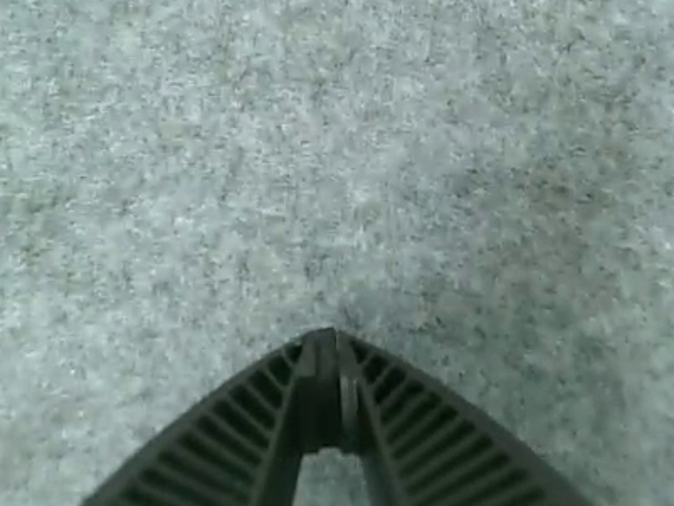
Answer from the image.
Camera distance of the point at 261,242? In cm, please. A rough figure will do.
Looks like 16 cm.
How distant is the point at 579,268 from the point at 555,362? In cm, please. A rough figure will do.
2 cm
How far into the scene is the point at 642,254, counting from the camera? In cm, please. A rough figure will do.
Around 16 cm.
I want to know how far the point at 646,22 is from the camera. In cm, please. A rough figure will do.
17 cm or so.
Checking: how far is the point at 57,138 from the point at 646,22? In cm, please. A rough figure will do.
They're about 14 cm apart.
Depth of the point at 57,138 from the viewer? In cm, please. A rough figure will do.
The depth is 17 cm.
